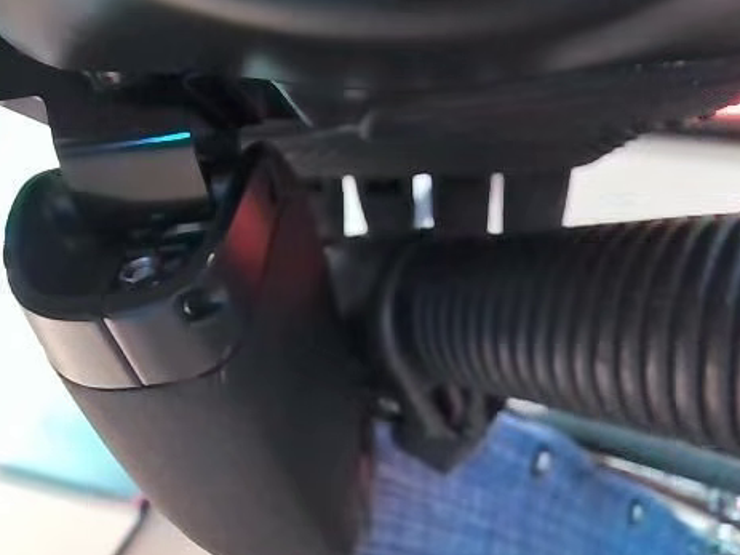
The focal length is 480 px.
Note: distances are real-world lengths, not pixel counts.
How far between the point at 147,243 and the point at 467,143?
0.047m

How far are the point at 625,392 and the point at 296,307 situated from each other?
0.049m

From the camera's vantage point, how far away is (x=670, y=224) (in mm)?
65

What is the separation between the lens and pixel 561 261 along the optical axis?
73 millimetres

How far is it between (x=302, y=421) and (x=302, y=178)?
4.2 cm

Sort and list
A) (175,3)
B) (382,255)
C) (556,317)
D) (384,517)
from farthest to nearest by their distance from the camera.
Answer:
(384,517), (382,255), (556,317), (175,3)

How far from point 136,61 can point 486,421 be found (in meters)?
0.090

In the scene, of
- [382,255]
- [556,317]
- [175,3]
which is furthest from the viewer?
[382,255]

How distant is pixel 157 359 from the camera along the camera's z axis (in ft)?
0.209

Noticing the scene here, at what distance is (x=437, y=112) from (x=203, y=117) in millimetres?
30

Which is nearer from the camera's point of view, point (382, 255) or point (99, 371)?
point (99, 371)

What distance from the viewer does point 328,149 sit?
0.259 ft

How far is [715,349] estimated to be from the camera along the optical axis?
2.11 inches

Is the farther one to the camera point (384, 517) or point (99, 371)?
point (384, 517)

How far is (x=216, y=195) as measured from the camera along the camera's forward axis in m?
0.067

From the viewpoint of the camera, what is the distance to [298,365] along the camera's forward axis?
0.246ft

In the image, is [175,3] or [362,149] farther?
[362,149]

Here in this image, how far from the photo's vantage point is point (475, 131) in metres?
0.070

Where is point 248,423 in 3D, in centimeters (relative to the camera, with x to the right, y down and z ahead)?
(-1.8, 2.2, 7.0)

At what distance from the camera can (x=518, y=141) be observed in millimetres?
73

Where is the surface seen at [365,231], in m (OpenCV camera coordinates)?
(-0.001, -0.011, 0.124)

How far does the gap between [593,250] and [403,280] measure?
35 millimetres

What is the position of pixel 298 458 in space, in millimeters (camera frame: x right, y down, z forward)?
(-12, 30, 77)
